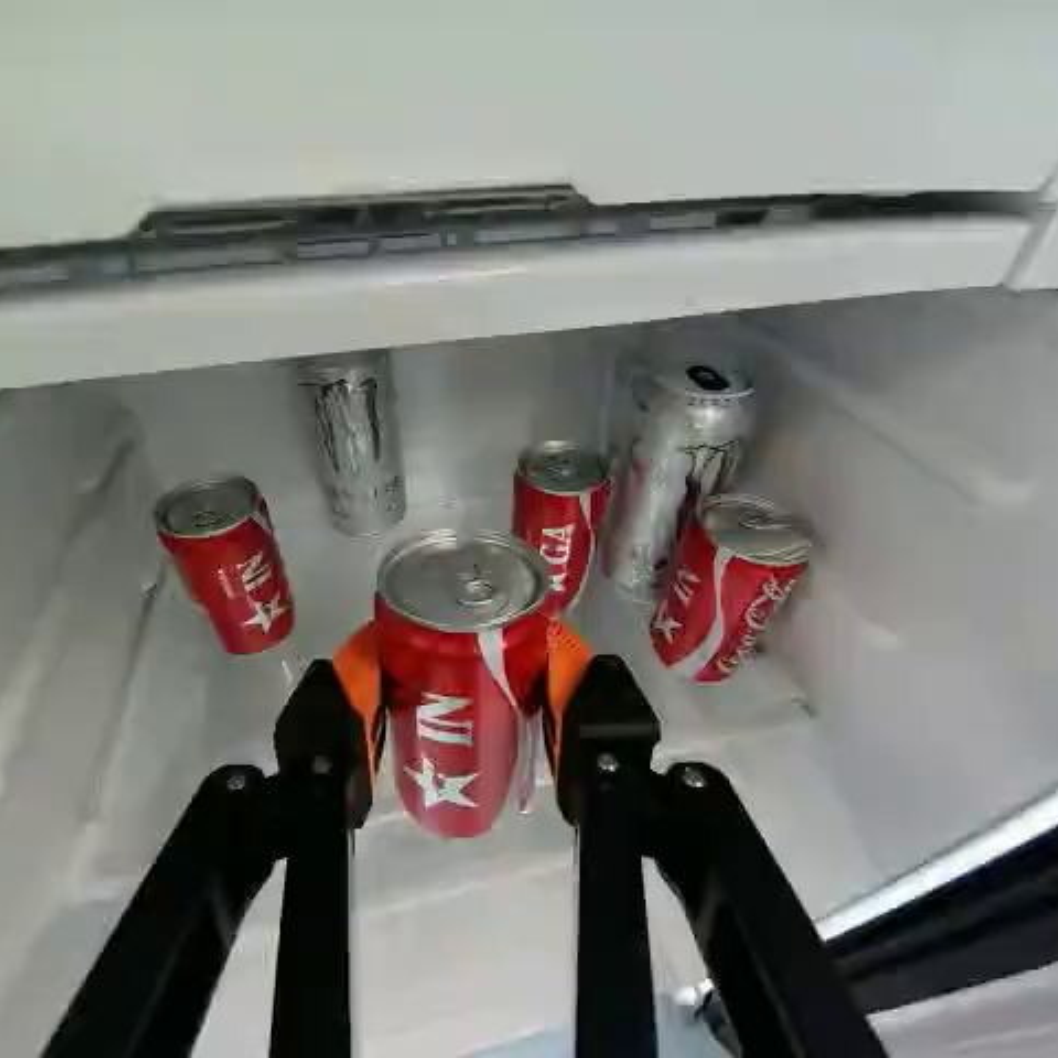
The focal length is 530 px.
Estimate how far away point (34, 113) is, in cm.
7.7
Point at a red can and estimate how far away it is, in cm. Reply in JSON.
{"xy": [210, 523], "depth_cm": 27.9}
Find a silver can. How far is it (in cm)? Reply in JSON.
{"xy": [347, 391], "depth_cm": 33.4}
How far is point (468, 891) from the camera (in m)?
0.247
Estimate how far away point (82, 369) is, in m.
0.112
